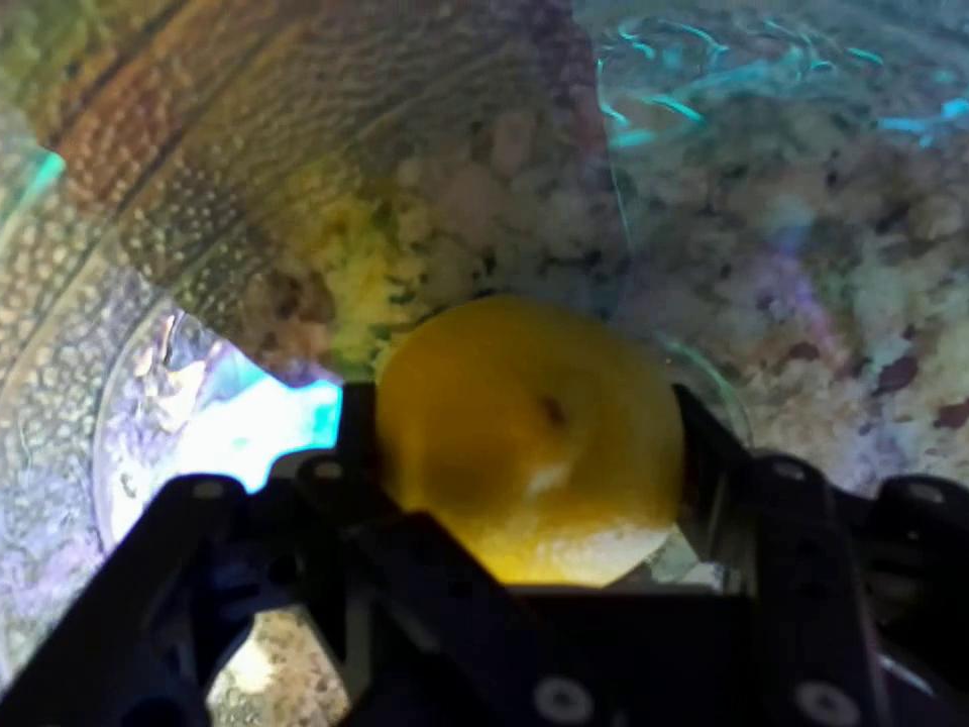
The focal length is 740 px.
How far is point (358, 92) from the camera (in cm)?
12.4
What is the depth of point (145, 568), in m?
0.10
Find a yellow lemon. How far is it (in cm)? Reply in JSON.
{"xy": [517, 354], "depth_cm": 13.9}
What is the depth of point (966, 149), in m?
0.17
